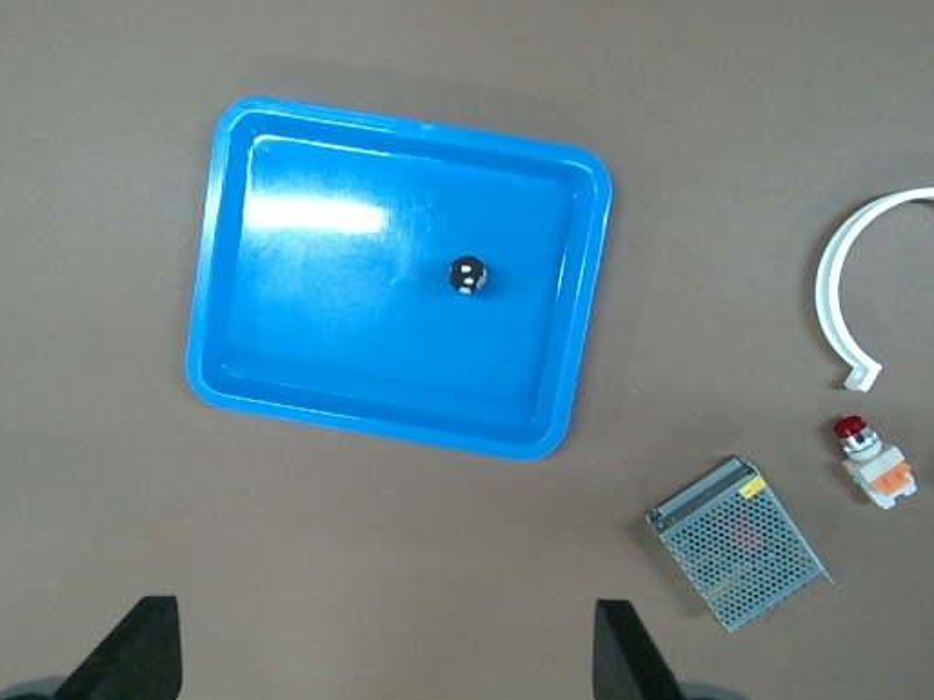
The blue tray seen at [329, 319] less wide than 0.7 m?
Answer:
Yes.
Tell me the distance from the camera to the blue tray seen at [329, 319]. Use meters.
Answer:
0.627
